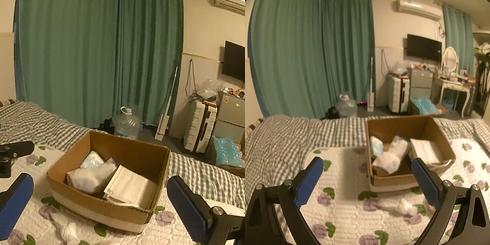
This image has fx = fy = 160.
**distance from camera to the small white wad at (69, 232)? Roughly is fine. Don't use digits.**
Twenty-five centimetres

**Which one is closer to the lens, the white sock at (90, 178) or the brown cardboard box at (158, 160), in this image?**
The white sock

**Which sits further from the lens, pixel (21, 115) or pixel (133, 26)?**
Pixel (133, 26)

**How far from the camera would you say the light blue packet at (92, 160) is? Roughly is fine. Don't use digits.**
Forty-three centimetres

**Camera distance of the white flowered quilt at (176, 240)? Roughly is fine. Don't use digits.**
Twenty-seven centimetres

